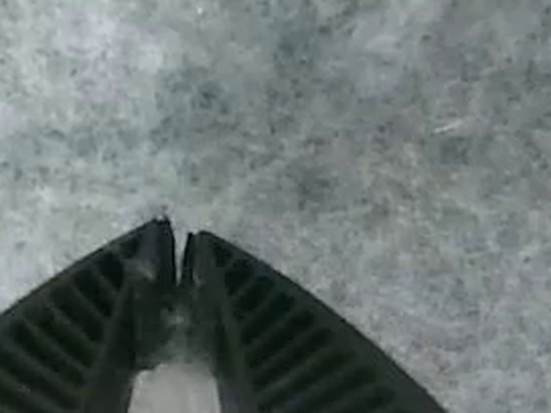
Could you check which is nearer to the camera, the point at (339,199) or the point at (274,326)? -> The point at (274,326)
Please report the distance between the lens and the point at (53,231). Give it in centimeters. -> 13.4 cm
Checking: how far is the point at (361,84) from my camera right now? Give it in centimeters. -> 12.7 cm
What distance separates the point at (414,77) from the camera? Give it in centimeters. -> 12.6 cm
Guess how far the point at (317,156) is from the lens. Give it in centimeters. -> 13.0 cm
I want to know how far the point at (414,77) is from the point at (235,120). Give it in centimeters. -> 2.6 cm
